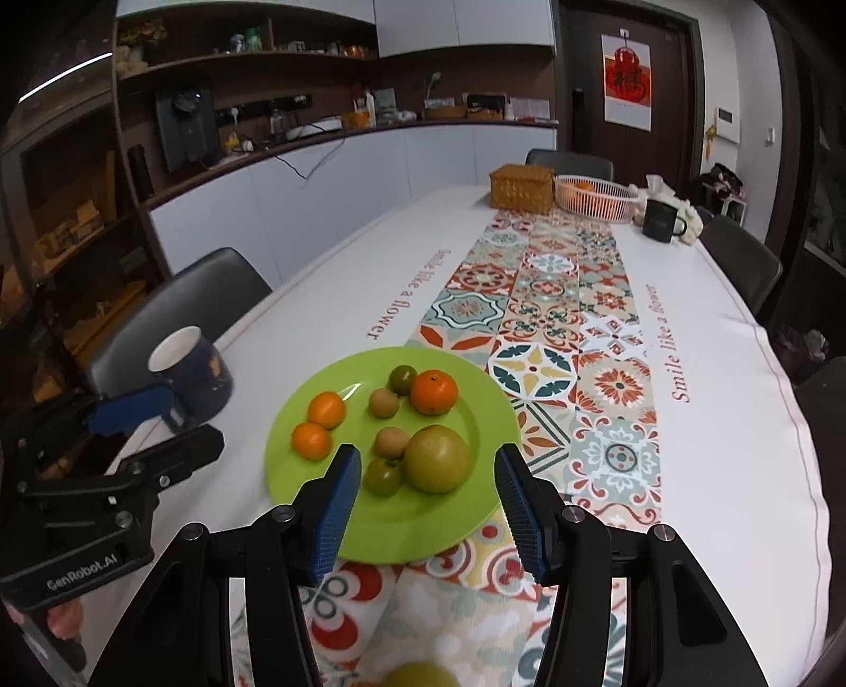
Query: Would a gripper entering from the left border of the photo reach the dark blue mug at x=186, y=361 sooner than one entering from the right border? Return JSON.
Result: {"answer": "yes"}
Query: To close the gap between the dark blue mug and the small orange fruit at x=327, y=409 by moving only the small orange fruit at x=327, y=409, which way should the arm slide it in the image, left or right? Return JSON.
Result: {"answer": "left"}
